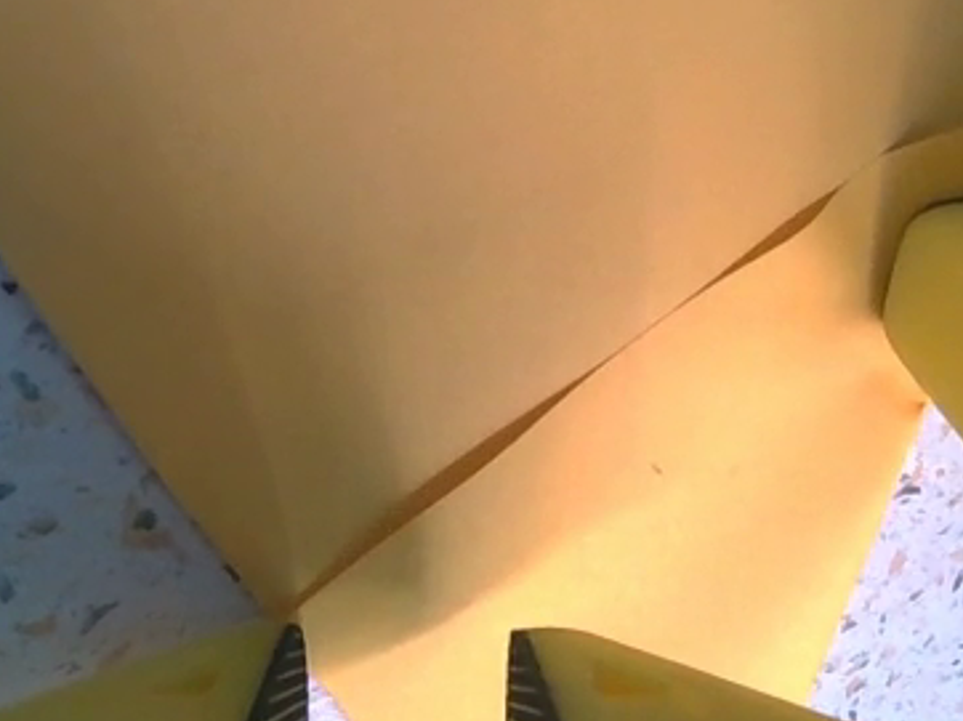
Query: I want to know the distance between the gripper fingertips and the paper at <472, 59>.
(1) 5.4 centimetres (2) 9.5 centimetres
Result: 1
